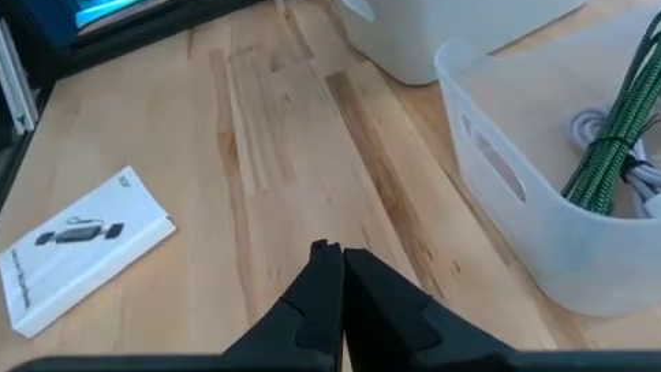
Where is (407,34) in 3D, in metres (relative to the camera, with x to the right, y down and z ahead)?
(0.054, -0.107, 0.316)

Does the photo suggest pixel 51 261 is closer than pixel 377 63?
Yes

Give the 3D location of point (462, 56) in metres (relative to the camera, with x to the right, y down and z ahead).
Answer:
(0.071, -0.070, 0.242)

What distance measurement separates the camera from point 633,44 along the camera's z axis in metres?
0.293

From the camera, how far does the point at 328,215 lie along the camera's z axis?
0.928 feet

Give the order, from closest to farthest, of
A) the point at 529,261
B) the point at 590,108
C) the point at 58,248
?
the point at 529,261
the point at 590,108
the point at 58,248

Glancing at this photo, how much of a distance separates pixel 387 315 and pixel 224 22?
0.540m

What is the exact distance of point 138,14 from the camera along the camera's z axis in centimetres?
58.4

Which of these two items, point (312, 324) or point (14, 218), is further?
point (14, 218)

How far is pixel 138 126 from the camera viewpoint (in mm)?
420

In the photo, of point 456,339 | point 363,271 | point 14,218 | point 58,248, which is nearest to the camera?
point 456,339

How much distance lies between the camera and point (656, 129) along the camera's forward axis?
0.267 m

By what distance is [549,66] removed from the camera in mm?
326

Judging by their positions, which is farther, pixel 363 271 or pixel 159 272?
pixel 159 272

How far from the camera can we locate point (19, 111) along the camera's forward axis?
0.480 m

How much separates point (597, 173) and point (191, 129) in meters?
0.310

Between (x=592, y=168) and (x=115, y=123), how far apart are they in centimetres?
41.1

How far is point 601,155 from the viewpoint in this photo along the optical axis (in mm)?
229

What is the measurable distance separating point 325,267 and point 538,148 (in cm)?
23.1

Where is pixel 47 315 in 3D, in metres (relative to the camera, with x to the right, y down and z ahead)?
(-0.181, 0.082, 0.270)

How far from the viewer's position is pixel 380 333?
71mm

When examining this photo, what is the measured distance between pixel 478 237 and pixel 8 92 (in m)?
0.523

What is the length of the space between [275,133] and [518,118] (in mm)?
179
